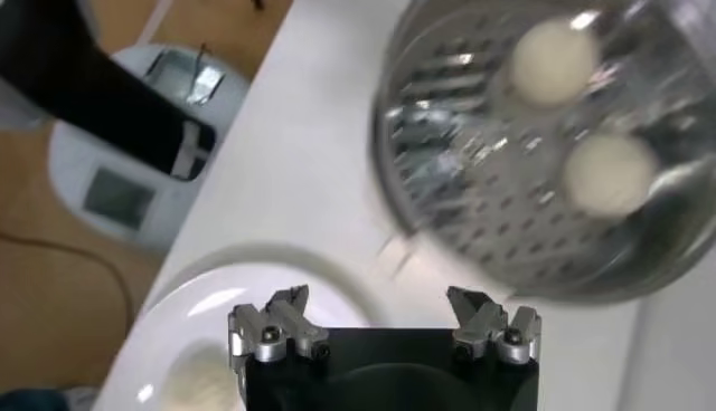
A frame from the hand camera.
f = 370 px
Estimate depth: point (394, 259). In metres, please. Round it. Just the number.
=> 0.47
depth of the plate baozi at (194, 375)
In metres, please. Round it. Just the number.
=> 0.40
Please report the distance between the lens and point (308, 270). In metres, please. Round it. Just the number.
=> 0.46
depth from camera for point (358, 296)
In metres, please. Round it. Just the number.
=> 0.46
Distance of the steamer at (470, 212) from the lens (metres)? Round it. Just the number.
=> 0.34
